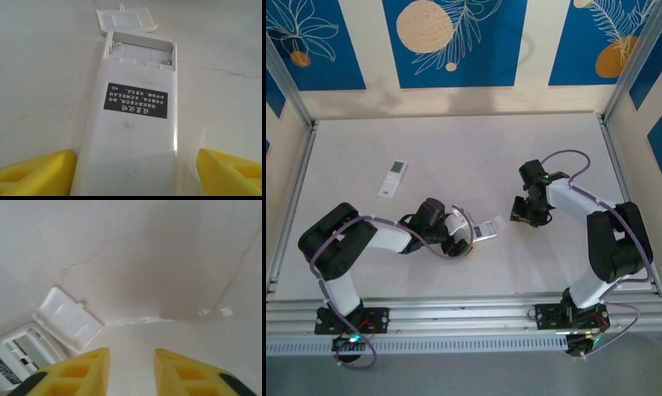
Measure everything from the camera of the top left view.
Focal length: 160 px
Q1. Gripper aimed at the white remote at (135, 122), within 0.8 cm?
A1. no

